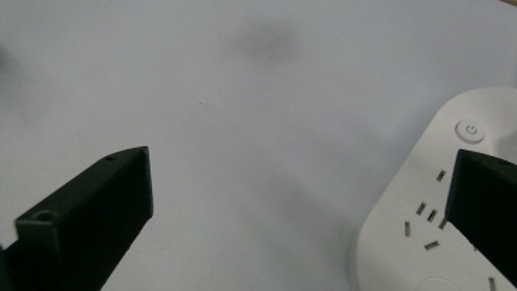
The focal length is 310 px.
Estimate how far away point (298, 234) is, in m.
0.198
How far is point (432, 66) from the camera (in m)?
0.248
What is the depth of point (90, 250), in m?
0.065
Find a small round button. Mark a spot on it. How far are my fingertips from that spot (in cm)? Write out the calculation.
Where the fingertips would meet: pixel (290, 151), depth ≈ 11.2 cm
Small round button: pixel (469, 129), depth ≈ 18.9 cm
Ahead = object depth − fingertip depth = 18.9 − 11.2 = 7.7 cm
Right of the fingertips ≈ 11.6 cm
Down from the fingertips ≈ -0.9 cm
Straight-line distance = √(ahead² + right² + down²) = √(7.7² + 11.6² + (-0.9)²) = 14.0 cm
